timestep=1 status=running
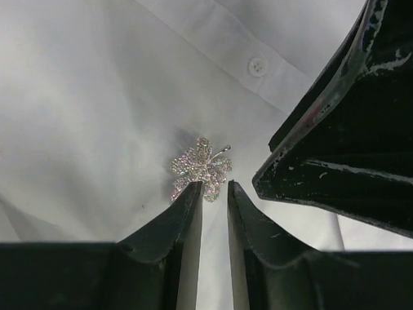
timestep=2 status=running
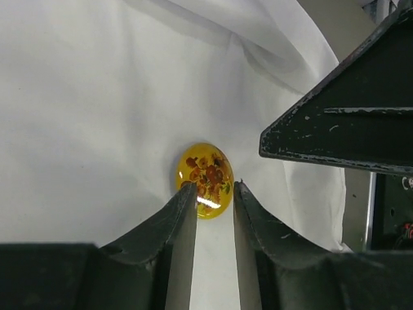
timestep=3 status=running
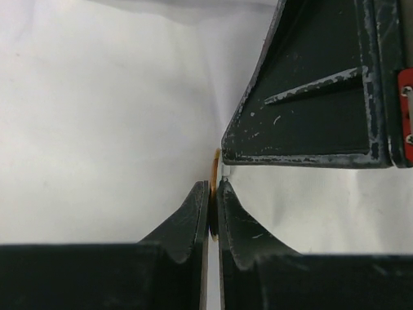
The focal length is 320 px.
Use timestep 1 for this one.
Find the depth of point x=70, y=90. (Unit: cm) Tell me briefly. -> About 16.8 cm.
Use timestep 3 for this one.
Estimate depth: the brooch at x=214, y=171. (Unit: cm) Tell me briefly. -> Roughly 17.1 cm from the viewpoint.
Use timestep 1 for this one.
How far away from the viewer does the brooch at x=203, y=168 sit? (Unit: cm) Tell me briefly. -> 18.9 cm.
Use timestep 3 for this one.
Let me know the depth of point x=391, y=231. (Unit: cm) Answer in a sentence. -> I'd say 18.6 cm.
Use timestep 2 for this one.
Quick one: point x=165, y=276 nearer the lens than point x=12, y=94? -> yes
